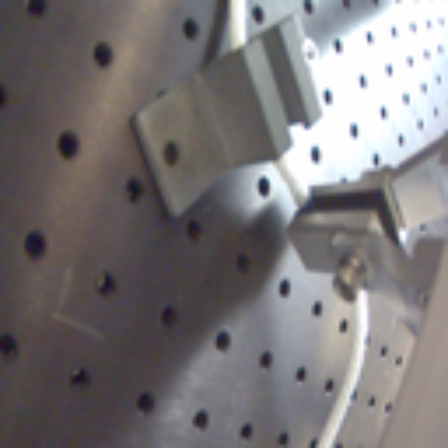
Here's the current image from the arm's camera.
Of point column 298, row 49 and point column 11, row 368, point column 11, row 368 is lower.
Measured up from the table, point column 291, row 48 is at 0.028 m.
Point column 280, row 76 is 0.022 m above the table.
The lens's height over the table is 0.111 m.
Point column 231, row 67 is 0.021 m above the table.
